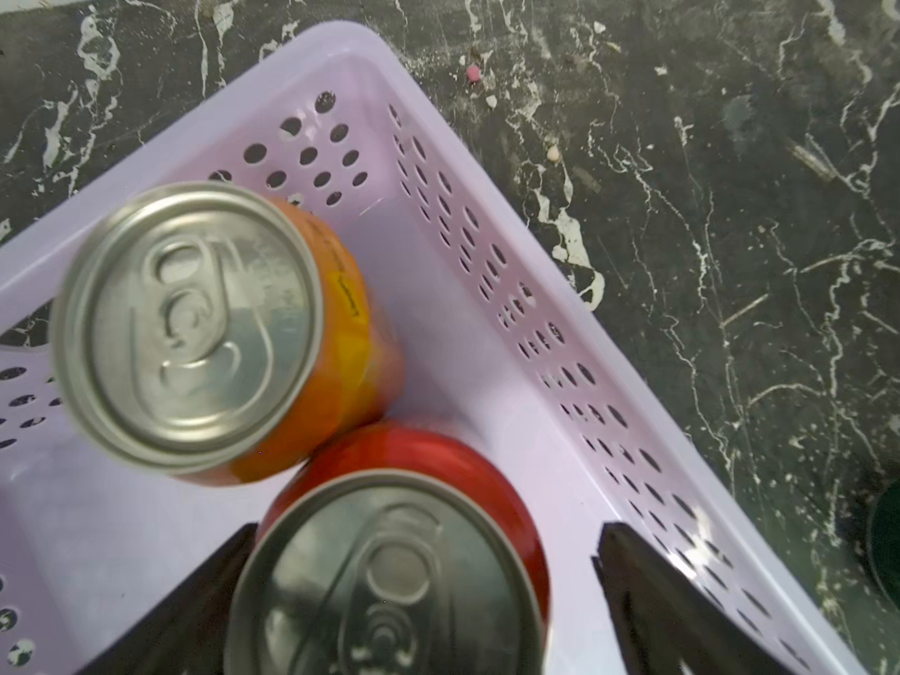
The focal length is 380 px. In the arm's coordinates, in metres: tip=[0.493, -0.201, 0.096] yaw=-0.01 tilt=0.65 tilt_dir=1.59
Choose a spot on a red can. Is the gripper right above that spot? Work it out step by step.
Red can: at (394, 577)
Where the gripper would land: (437, 542)
Offset right in the image ≈ -0.007 m
Offset up in the image ≈ 0.004 m
Image right, in the arm's axes = (cos(yaw), sin(yaw)) = (cos(-0.01), sin(-0.01)) = (1.000, -0.010)
Image up, in the arm's axes = (-sin(yaw), cos(yaw)) = (0.010, 1.000)
Move = offset right · image right + offset up · image up = -0.007 · (1.000, -0.010) + 0.004 · (0.010, 1.000) = (-0.007, 0.004) m
New position = tip + move = (0.493, -0.201) + (-0.007, 0.004) = (0.486, -0.197) m
Distance to move = √((-0.007)² + 0.004²) = 0.008 m
Lined up (within 0.02 m)? 0.008 < 0.02, so yes
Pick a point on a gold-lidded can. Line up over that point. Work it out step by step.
Gold-lidded can: at (225, 352)
Where the gripper would land: (437, 542)
Offset right in the image ≈ -0.042 m
Offset up in the image ≈ 0.042 m
Image right, in the arm's axes = (cos(yaw), sin(yaw)) = (cos(-0.01), sin(-0.01)) = (1.000, -0.010)
Image up, in the arm's axes = (-sin(yaw), cos(yaw)) = (0.010, 1.000)
Move = offset right · image right + offset up · image up = -0.042 · (1.000, -0.010) + 0.042 · (0.010, 1.000) = (-0.042, 0.042) m
New position = tip + move = (0.493, -0.201) + (-0.042, 0.042) = (0.451, -0.159) m
Distance to move = √((-0.042)² + 0.042²) = 0.059 m
Lined up before the move (within 0.02 m)? 0.059 ≥ 0.02, so no
